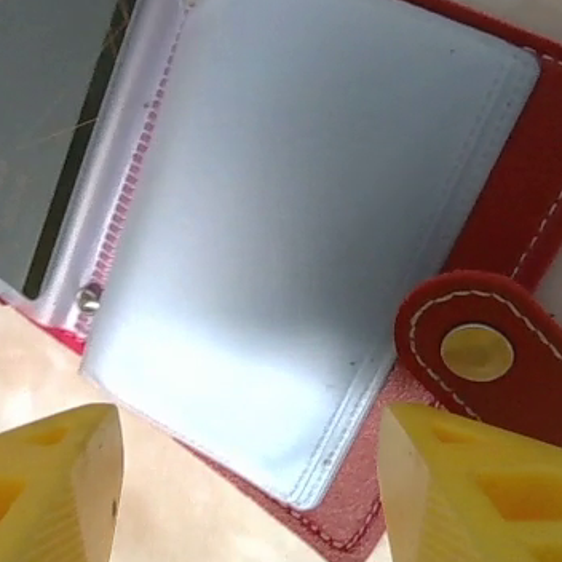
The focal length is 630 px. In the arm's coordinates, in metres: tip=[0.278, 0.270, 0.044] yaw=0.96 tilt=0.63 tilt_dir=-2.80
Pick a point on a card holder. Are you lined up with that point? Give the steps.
Card holder: at (556, 152)
Where the gripper would land, going straight down: (304, 388)
Error right in the image ≈ 0.037 m
Error up in the image ≈ 0.042 m
Image right, in the arm's axes = (cos(yaw), sin(yaw)) = (cos(0.96), sin(0.96)) = (0.574, 0.819)
Image up, in the arm's axes = (-sin(yaw), cos(yaw)) = (-0.819, 0.574)
Move = error right * image right + error up * image up = 0.037 * (0.574, 0.819) + 0.042 * (-0.819, 0.574) = (-0.013, 0.054) m
Goal = tip + move = (0.278, 0.270) + (-0.013, 0.054) = (0.265, 0.324) m
Distance to move = sqrt((-0.013)^2 + 0.054^2) = 0.056 m
Lined up (within 0.02 m)? 0.056 >= 0.02, so no
